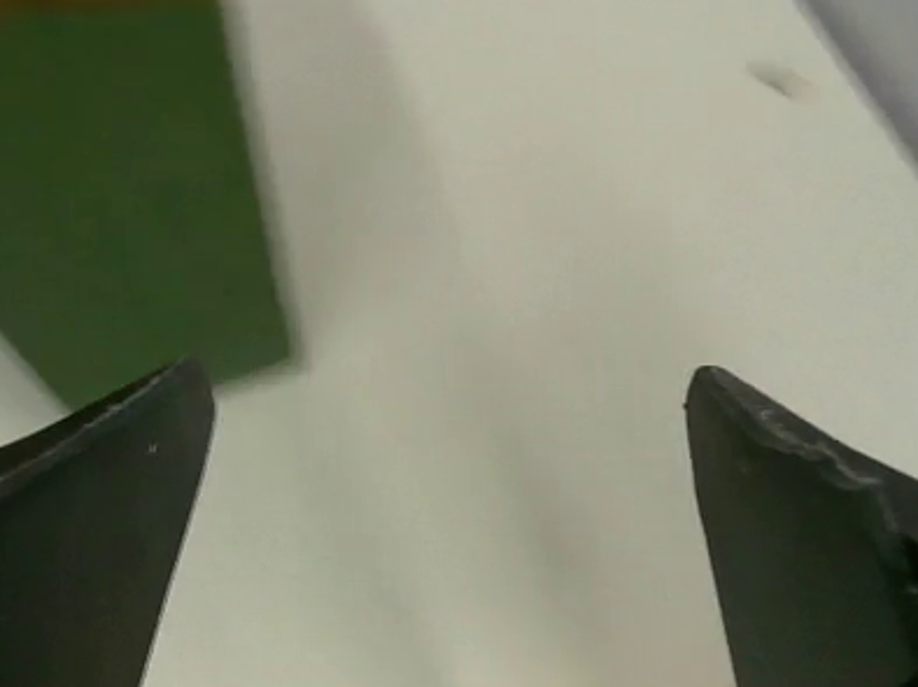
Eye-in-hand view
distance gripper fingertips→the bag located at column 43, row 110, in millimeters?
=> The bag located at column 43, row 110 is 186 millimeters away.
